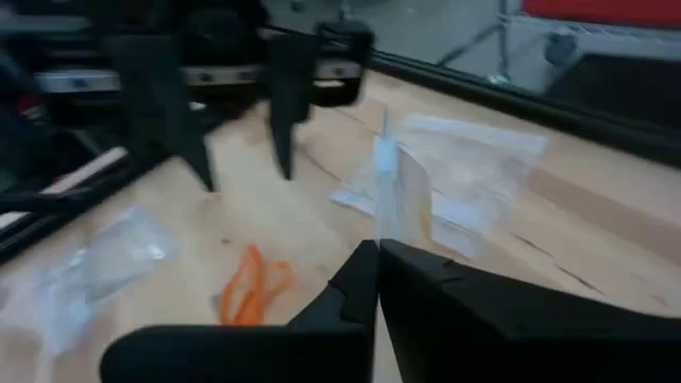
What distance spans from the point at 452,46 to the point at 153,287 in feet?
6.888

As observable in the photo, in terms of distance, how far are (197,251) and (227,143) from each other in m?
0.213

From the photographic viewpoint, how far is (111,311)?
36.3 cm

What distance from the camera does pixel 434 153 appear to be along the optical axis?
368mm

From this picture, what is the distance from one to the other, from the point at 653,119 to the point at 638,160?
29.5 cm

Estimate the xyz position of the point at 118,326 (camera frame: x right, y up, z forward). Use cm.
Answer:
(-22.5, -13.2, 34.4)

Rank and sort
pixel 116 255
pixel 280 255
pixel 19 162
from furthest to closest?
1. pixel 19 162
2. pixel 116 255
3. pixel 280 255

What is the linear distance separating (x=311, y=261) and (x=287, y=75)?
18.7 cm

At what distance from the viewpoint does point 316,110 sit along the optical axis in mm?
520

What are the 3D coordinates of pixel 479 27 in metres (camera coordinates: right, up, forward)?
(0.830, 1.018, 2.084)

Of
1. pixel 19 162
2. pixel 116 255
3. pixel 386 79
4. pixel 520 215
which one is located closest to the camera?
pixel 520 215

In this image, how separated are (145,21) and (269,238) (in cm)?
23.2

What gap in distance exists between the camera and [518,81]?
157.4 centimetres

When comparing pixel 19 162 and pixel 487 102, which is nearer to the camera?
pixel 487 102

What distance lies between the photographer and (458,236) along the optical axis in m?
0.288

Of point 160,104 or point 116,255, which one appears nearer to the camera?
point 160,104

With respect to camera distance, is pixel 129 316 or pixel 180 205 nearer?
pixel 129 316

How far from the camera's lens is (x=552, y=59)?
1.571m

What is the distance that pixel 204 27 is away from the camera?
0.591ft

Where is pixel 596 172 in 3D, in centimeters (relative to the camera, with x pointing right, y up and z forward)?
(21.2, 1.8, 28.5)

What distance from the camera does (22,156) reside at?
2.036 m

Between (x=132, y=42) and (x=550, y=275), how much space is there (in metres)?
0.285

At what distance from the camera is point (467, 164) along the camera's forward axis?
0.341 m
